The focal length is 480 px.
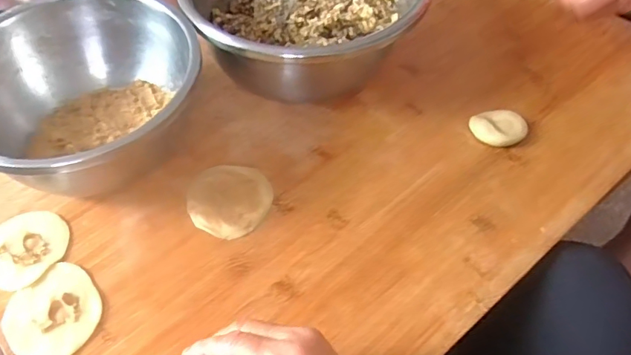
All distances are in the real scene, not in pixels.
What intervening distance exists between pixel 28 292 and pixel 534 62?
0.569 meters

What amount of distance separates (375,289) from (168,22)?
1.023 feet

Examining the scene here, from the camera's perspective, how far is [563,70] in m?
0.571

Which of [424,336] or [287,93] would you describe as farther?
[287,93]

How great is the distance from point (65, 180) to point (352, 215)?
0.266 metres

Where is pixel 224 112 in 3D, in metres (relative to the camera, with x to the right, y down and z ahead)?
(-0.101, -0.070, 0.517)

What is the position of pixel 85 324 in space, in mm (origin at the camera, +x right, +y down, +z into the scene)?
(-188, 121, 361)

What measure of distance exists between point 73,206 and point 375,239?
0.284m

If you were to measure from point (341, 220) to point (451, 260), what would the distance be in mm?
97

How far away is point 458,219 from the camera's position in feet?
1.494

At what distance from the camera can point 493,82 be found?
0.574m

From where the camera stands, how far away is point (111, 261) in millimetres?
399

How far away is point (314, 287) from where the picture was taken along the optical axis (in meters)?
0.401

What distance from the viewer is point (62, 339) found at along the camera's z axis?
0.352 m

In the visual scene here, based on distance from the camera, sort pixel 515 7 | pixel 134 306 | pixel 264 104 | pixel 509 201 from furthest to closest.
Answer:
pixel 515 7, pixel 264 104, pixel 509 201, pixel 134 306

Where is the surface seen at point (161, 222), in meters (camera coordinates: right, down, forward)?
(-0.143, 0.042, 0.426)

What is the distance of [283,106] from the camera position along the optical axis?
1.737 ft

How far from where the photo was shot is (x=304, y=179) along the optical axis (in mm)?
468

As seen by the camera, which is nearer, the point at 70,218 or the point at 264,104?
the point at 70,218

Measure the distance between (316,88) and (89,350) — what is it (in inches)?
13.19

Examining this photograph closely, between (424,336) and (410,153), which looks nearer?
(424,336)

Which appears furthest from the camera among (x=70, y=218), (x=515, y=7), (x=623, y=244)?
(x=623, y=244)

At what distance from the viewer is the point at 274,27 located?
543 millimetres
